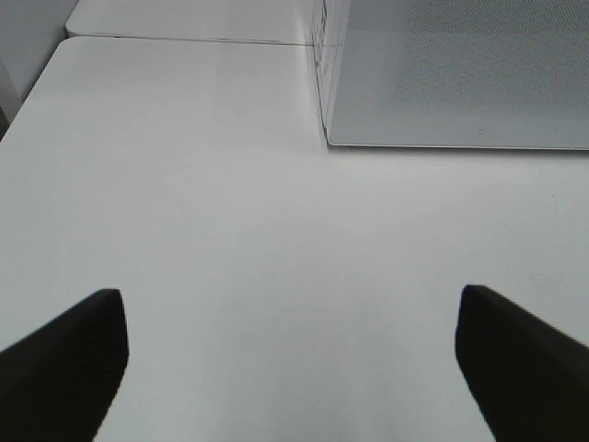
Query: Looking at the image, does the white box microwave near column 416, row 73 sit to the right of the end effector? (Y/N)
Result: Y
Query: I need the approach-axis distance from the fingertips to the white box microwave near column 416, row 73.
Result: 36.4 cm more.
